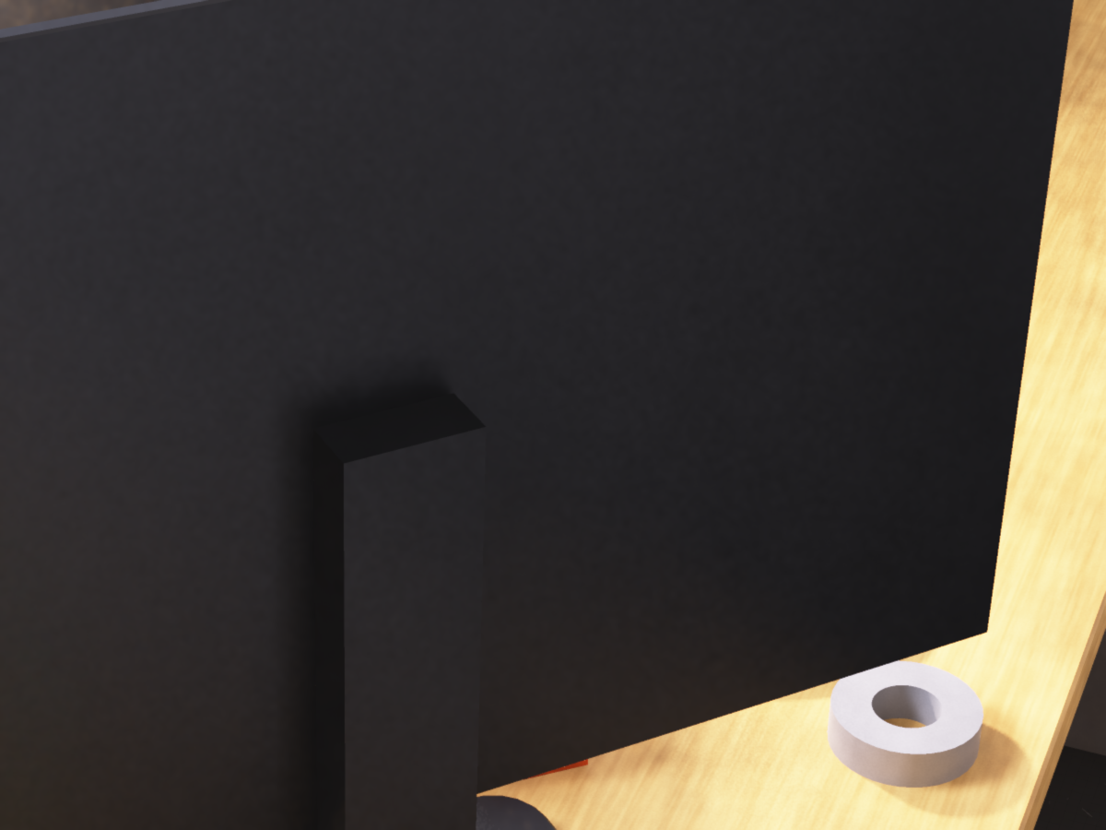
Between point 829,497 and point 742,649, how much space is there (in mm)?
73

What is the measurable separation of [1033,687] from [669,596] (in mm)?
293

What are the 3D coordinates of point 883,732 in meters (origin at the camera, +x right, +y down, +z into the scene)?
(0.147, 0.142, 1.318)

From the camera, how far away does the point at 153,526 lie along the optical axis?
1018 millimetres

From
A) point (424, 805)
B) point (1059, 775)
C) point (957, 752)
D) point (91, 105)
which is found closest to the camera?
point (91, 105)

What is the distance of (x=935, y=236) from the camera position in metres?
1.133

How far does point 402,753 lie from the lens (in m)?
1.091

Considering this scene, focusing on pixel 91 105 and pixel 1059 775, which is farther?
pixel 1059 775

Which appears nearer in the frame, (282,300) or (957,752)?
(282,300)

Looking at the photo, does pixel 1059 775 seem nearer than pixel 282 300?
No

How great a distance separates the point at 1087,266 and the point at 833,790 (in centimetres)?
52.8

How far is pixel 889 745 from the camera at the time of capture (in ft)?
4.299

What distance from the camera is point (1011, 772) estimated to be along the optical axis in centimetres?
132.8

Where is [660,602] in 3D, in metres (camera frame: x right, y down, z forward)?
(0.042, 0.073, 1.157)

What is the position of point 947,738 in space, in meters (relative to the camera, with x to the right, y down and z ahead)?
(0.176, 0.144, 1.316)

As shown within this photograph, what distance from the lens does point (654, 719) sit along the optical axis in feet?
3.897

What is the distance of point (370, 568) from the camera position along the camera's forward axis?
104.0 centimetres

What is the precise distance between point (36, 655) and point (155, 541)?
0.186 ft

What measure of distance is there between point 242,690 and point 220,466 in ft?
0.324

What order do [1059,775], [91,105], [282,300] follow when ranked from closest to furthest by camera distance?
1. [91,105]
2. [282,300]
3. [1059,775]

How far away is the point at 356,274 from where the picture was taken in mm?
1008

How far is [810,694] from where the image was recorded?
137.2 cm

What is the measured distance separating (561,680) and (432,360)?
0.558 ft
